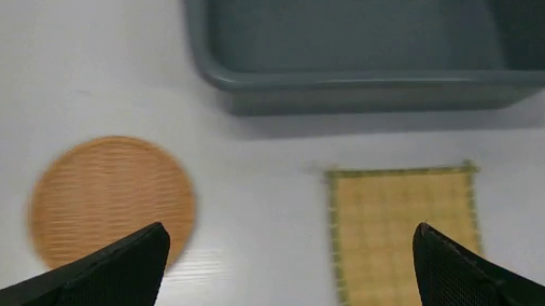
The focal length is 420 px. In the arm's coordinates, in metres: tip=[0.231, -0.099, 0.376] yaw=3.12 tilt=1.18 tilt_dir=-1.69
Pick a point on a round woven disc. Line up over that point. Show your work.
Round woven disc: pixel (112, 186)
Where the gripper would land: (227, 281)
Gap right in the image ≈ -0.137 m
Gap up in the image ≈ 0.101 m
Image right, in the arm's axes = (cos(yaw), sin(yaw)) = (cos(3.12), sin(3.12)) = (-1.000, 0.022)
Image up, in the arm's axes = (-sin(yaw), cos(yaw)) = (-0.022, -1.000)
Move = gap right × image right + gap up × image up = -0.137 × (-1.000, 0.022) + 0.101 × (-0.022, -1.000) = (0.135, -0.104) m
New position = tip + move = (0.231, -0.099) + (0.135, -0.104) = (0.366, -0.203) m
Distance to move = √(0.135² + (-0.104)²) = 0.170 m
Already lined up (within 0.02 m)? 0.170 ≥ 0.02, so no
